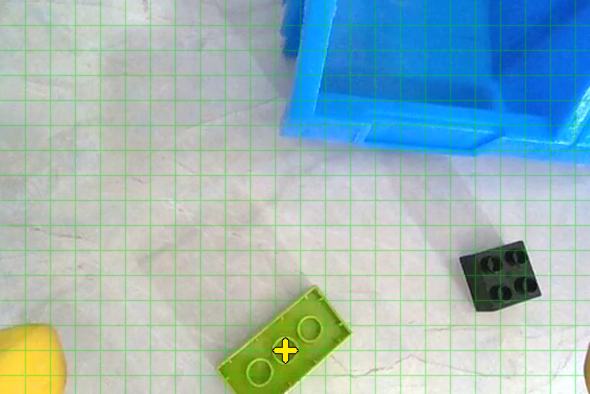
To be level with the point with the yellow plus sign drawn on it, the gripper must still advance 12.4 cm.
